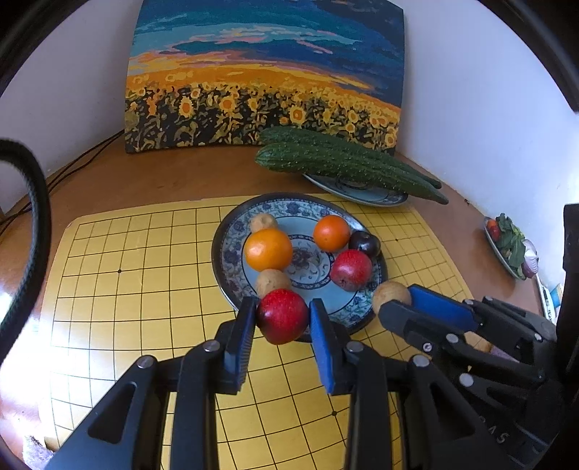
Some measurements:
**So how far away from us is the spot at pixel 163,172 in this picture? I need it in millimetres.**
251 mm

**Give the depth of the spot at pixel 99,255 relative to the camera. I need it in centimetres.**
15.4 cm

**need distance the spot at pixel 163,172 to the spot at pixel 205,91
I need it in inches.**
5.5 in

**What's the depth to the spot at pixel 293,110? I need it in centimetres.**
30.6 cm

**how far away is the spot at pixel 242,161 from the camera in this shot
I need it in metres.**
0.293 m

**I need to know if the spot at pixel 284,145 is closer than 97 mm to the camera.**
no

